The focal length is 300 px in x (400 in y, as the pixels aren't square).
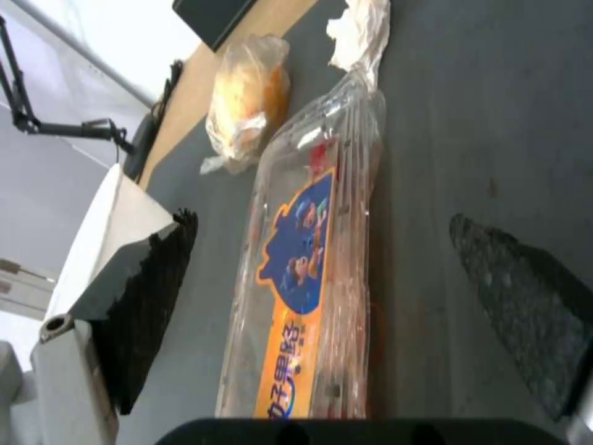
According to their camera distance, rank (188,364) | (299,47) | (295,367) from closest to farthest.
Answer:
1. (295,367)
2. (188,364)
3. (299,47)

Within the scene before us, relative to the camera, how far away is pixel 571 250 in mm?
116

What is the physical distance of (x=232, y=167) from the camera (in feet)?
1.051

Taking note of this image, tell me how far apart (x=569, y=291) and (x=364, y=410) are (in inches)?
3.76

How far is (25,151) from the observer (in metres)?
0.979

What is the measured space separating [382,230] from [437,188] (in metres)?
0.035

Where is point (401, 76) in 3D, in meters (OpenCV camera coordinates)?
(0.071, -0.074, 0.204)

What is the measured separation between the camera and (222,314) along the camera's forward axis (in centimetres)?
26.1

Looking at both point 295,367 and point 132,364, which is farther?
point 295,367

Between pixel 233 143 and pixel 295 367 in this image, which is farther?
pixel 233 143

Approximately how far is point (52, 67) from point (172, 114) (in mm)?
407

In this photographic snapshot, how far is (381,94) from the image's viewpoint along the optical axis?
0.211m

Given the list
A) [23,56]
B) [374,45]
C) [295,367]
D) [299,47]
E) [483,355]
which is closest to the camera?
[483,355]

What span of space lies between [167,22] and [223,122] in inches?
22.97

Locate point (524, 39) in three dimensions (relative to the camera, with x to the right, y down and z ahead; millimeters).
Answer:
(118, -71, 154)

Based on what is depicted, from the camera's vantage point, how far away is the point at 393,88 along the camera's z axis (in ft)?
0.675

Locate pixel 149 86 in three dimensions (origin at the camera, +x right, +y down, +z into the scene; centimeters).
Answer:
(-44.3, -30.7, 90.0)

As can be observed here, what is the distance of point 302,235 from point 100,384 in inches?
4.88

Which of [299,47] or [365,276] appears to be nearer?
[365,276]

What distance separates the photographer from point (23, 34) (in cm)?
76.3

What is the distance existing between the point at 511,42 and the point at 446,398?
14.1 cm

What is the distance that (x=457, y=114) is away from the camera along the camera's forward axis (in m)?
0.167

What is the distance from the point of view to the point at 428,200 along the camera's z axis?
16.3 cm
